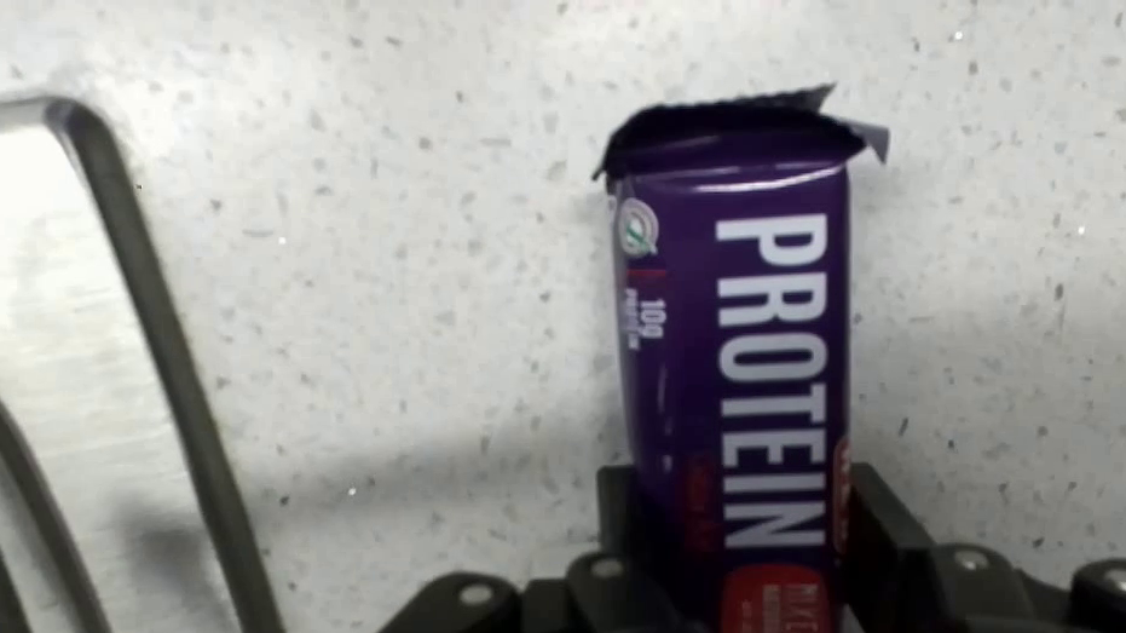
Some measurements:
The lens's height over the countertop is 171 millimeters.
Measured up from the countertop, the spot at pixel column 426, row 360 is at 0 millimeters.
